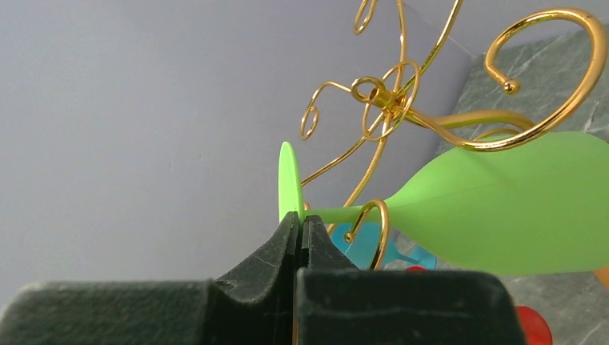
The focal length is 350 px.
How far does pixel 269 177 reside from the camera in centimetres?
64.6

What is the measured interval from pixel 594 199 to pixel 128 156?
0.602 metres

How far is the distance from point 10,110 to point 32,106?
0.027m

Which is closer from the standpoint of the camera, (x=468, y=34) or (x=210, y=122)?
(x=210, y=122)

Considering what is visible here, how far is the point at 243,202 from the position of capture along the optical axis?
25.18 inches

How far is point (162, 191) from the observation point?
0.602 meters

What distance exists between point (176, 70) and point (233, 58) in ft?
0.312

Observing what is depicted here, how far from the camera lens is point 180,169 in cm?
60.5

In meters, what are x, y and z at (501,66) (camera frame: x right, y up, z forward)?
(0.356, 0.192, 0.612)

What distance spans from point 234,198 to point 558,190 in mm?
542

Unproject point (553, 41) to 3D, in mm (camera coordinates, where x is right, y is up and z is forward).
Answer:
(389, 205, 525)

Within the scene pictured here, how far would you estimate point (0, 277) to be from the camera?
0.553m

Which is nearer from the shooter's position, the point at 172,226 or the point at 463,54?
the point at 172,226

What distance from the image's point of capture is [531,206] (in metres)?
0.151

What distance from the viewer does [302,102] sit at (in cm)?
64.2

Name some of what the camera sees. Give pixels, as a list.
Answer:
- green wine glass [525,200]
- gold wire rack [389,95]

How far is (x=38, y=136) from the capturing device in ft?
1.776

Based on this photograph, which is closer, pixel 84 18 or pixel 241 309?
pixel 241 309
